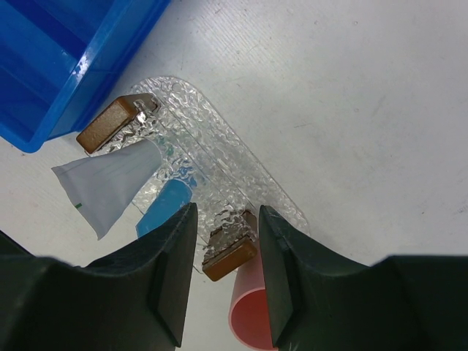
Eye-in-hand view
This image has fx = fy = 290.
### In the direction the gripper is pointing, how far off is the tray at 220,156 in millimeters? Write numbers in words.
One hundred forty-nine millimetres.

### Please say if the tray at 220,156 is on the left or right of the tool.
Left.

